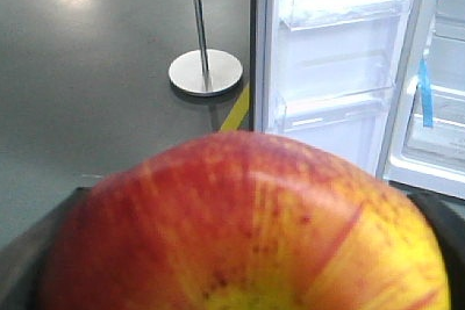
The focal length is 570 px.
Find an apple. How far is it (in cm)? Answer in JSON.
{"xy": [242, 258], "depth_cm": 8.3}
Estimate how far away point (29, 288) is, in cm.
8.8
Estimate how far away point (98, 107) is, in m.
2.005
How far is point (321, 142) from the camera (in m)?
1.447
